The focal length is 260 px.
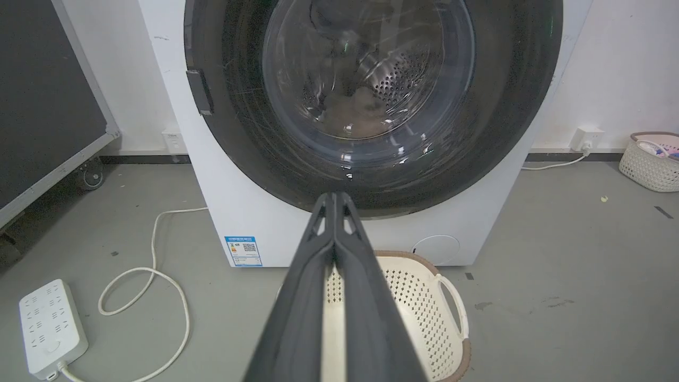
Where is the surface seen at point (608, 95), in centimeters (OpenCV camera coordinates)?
(104.1, -34.8, 93.7)

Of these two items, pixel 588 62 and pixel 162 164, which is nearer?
pixel 588 62

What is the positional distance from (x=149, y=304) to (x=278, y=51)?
643 millimetres

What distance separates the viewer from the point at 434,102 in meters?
0.43

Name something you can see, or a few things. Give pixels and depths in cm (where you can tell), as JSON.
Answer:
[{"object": "dark wheeled panel", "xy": [47, 95]}, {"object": "door", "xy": [371, 80], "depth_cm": 42.0}]

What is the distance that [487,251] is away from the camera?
2.377ft

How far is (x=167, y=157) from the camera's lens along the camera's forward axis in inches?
43.38

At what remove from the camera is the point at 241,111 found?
392 millimetres

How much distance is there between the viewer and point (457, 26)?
35.7 centimetres

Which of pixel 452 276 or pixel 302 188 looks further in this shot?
pixel 452 276

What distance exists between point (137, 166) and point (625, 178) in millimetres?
2059

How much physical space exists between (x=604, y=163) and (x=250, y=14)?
1508 mm

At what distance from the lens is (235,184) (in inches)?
19.48

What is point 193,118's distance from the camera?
414mm

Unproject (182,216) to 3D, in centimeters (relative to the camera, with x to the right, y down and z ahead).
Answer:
(-51.2, 10.5, 84.5)

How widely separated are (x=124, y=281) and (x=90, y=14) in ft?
2.83

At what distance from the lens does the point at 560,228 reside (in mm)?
786

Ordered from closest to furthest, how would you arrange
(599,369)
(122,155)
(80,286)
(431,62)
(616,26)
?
(431,62)
(599,369)
(80,286)
(616,26)
(122,155)
